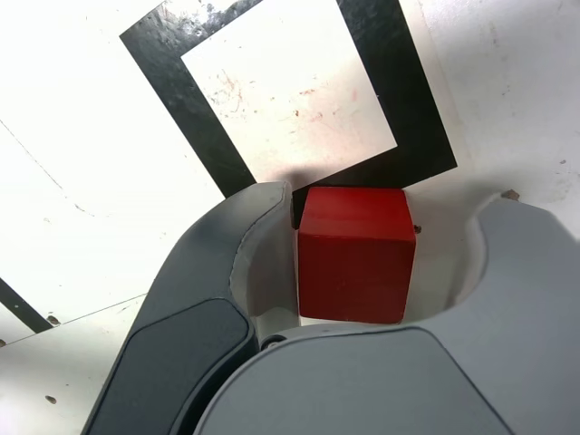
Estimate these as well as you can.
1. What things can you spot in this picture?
There is a red cube, a grey gripper, and black strips on a scuffed white surface.
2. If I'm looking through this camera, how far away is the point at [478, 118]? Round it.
13 cm
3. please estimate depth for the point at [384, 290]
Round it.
12 cm
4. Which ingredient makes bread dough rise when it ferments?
Yeast
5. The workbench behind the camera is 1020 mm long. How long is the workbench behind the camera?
1020 mm
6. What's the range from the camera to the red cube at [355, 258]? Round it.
12 cm
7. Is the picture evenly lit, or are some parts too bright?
The lighting is uneven, with the white surface washed out on the left.
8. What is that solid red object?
A cube
